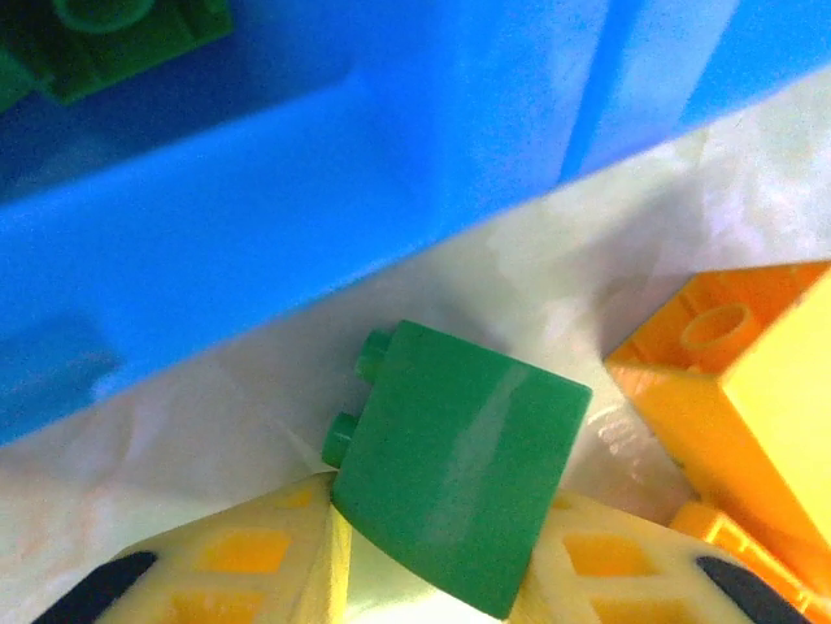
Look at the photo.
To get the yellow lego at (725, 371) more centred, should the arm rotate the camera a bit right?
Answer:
Yes
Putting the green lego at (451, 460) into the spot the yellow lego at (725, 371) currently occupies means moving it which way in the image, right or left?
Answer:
Right
